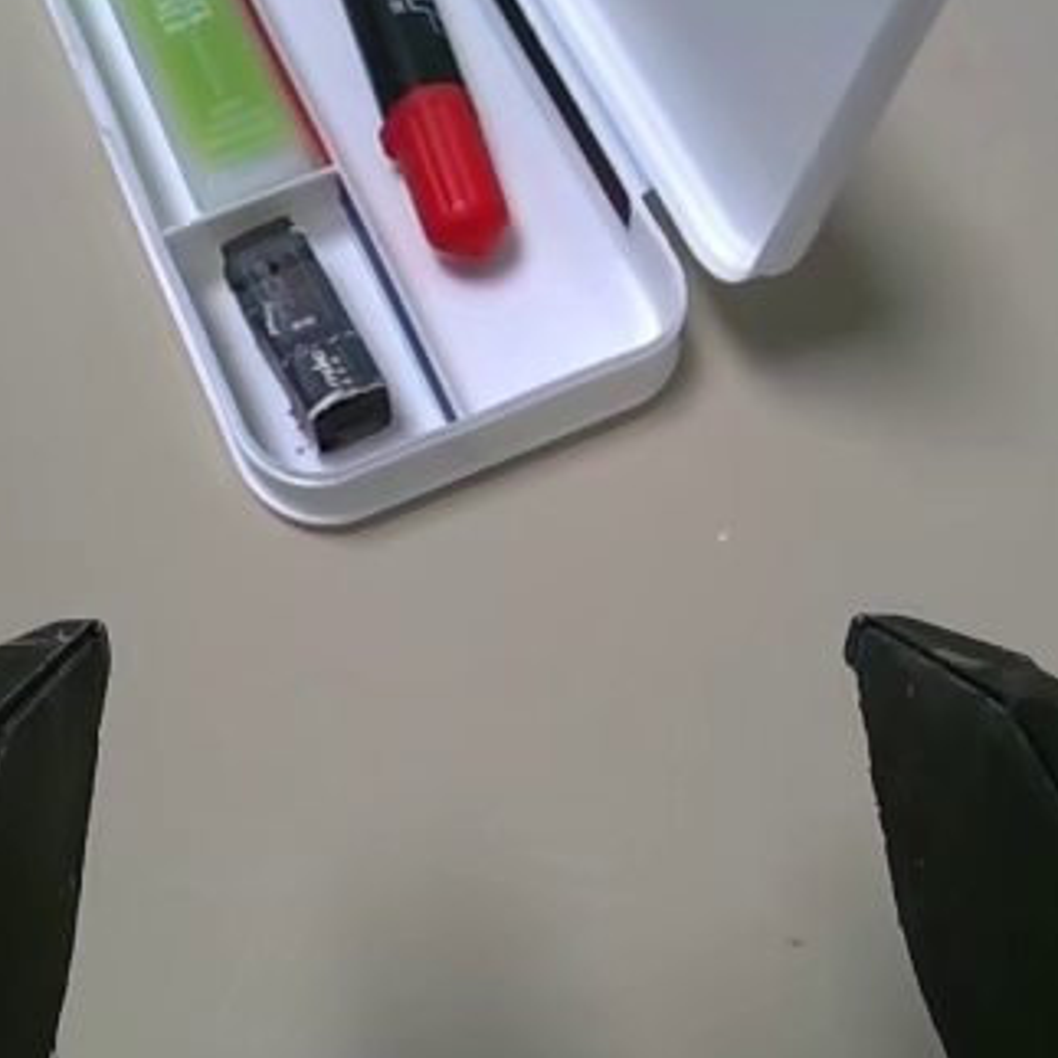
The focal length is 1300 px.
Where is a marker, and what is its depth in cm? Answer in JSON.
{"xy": [434, 135], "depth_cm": 24.3}
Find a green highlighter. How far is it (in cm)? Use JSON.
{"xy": [237, 132], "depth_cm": 25.0}
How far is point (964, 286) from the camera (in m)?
0.242
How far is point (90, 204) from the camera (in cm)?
26.1
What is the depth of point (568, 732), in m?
0.217
